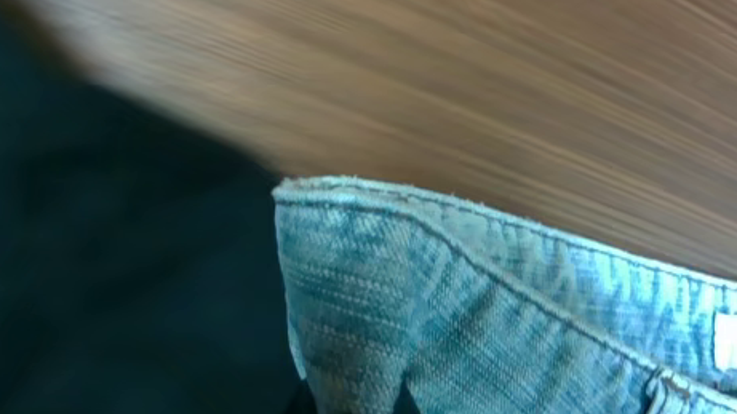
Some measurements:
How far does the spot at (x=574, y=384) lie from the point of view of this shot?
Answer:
roughly 169 mm
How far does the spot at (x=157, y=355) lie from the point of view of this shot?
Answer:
roughly 137 mm
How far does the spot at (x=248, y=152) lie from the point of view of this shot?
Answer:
roughly 147 mm
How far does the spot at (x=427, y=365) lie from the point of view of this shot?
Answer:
roughly 153 mm
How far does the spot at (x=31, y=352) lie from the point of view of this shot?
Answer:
roughly 130 mm
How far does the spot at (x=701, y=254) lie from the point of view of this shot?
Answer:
roughly 192 mm
